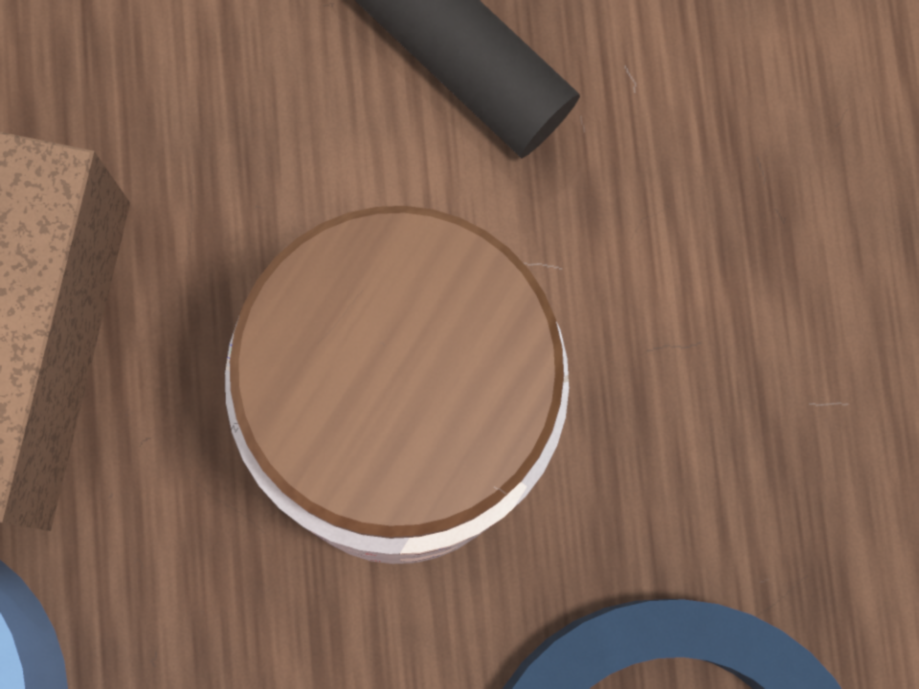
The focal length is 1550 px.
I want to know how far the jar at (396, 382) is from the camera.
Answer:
Approximately 300 mm.
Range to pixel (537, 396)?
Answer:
Approximately 300 mm.
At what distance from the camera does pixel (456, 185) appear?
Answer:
Approximately 455 mm.
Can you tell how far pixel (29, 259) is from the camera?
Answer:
Approximately 391 mm.
